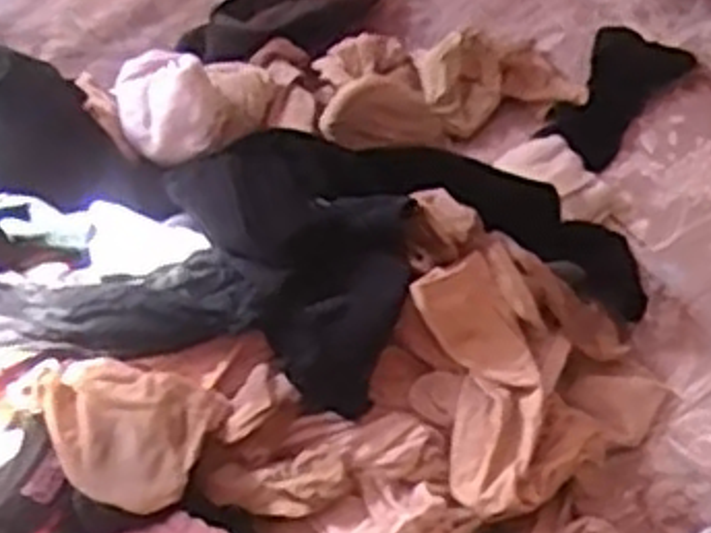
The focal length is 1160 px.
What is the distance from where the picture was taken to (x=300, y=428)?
59.6 cm

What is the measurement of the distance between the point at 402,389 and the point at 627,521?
149mm

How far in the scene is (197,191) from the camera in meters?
0.641

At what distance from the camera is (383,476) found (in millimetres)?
598

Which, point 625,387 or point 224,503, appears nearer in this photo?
point 224,503

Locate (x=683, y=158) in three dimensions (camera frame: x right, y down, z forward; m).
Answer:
(0.229, -0.076, 0.795)

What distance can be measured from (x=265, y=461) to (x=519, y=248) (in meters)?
0.196

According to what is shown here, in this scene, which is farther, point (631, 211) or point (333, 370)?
point (631, 211)

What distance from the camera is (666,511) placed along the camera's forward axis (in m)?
0.638

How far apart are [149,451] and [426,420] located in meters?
0.143

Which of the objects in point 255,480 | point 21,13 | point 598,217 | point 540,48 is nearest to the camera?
point 255,480

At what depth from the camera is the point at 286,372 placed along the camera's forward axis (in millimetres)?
608

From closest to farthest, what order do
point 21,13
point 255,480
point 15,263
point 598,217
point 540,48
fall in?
point 255,480 < point 15,263 < point 598,217 < point 540,48 < point 21,13

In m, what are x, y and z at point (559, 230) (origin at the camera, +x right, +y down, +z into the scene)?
(0.127, -0.023, 0.720)

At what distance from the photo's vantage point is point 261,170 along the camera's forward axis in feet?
2.154

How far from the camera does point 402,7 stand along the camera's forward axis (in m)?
0.935

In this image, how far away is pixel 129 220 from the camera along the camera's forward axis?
0.661 m

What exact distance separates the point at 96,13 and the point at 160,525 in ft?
1.786

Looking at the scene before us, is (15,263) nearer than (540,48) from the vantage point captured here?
Yes

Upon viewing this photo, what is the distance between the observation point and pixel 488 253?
25.99 inches

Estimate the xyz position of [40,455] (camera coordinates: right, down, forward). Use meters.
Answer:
(-0.145, 0.089, 0.571)

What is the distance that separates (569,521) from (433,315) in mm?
131

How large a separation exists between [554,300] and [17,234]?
0.980ft
